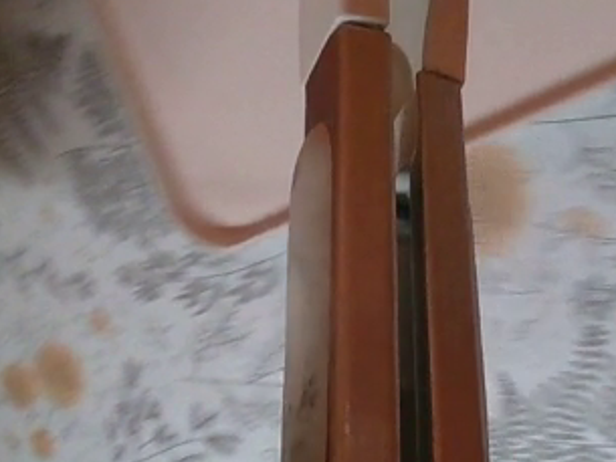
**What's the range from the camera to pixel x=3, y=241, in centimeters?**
46.9 centimeters

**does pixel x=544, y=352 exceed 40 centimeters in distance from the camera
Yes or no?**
no

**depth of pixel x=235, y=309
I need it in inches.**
15.1 inches

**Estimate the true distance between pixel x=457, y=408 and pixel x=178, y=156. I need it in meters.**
0.308 meters

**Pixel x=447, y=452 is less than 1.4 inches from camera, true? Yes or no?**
no

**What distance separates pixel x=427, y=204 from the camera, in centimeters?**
9.8 centimeters

